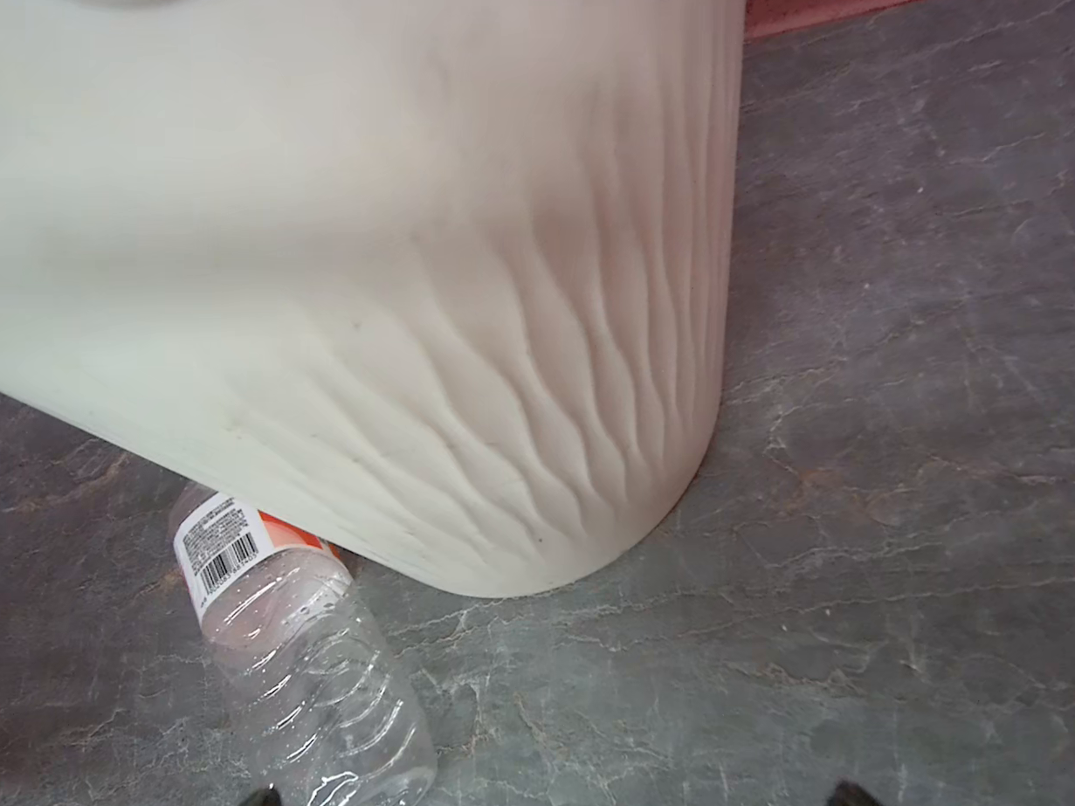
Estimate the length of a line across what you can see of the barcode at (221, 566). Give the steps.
Actual span ≈ 2.8 cm
Edge pixels: (202, 583), (253, 541)
Apparent span = √((253 - 202)² + (583 - 541)²) = 66 px
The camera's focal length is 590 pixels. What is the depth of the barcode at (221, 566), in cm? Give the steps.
Distance = focal length · actual span / apparent span = 590 · 2.8 / 66 = 25.0 cm
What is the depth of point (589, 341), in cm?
14.2
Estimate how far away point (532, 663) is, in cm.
27.1
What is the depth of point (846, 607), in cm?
24.1
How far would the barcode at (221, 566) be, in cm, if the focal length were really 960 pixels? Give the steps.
Distance = focal length · actual span / apparent span = 960 · 2.8 / 66 = 40.7 cm
